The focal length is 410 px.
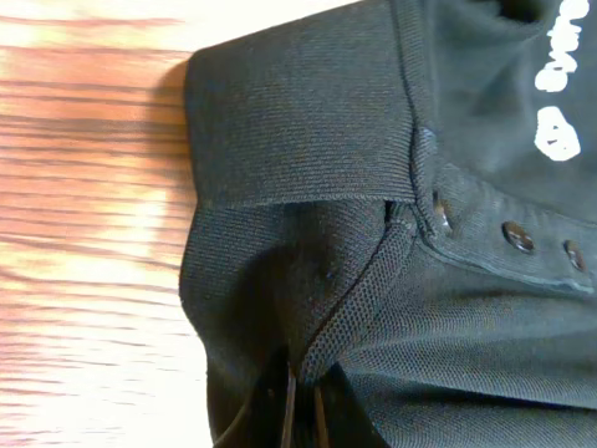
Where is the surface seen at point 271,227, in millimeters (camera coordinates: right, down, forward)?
(-7, 1, 102)

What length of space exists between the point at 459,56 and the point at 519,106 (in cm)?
3.4

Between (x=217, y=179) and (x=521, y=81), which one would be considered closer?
(x=217, y=179)

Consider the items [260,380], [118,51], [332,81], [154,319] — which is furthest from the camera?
[154,319]

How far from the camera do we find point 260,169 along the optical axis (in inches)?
3.88

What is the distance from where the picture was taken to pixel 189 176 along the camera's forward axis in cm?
14.7

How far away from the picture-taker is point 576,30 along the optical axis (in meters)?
0.16

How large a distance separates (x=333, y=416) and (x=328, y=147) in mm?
60

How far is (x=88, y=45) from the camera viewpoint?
131mm

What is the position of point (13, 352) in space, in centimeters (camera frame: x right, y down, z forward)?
(-10.2, 4.6, 14.5)

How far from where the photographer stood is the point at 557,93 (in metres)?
0.16

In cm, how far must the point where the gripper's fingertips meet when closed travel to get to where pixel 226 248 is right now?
3.5

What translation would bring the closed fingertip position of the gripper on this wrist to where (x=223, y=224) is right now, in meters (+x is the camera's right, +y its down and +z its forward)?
(-0.020, -0.034, 0.008)

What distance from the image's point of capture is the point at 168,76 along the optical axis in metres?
0.14

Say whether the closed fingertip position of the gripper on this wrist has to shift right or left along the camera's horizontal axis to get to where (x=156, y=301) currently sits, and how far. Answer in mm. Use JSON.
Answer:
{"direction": "left", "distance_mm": 55}

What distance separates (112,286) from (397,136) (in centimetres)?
11.3

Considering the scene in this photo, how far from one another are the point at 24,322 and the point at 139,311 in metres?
0.04

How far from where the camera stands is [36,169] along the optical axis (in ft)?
0.44

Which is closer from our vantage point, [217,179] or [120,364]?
[217,179]

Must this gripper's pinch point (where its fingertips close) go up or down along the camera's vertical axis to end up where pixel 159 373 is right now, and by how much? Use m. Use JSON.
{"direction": "down", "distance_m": 0.025}

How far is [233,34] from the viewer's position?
140mm

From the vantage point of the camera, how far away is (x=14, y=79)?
0.419 ft

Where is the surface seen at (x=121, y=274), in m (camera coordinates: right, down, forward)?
(-0.065, 0.018, 0.148)

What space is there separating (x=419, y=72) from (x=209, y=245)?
7.2 centimetres

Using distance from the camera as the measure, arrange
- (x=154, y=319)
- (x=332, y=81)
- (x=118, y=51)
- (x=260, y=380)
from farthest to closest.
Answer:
1. (x=154, y=319)
2. (x=118, y=51)
3. (x=332, y=81)
4. (x=260, y=380)

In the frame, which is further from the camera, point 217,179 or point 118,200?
point 118,200

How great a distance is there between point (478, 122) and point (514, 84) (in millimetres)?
22
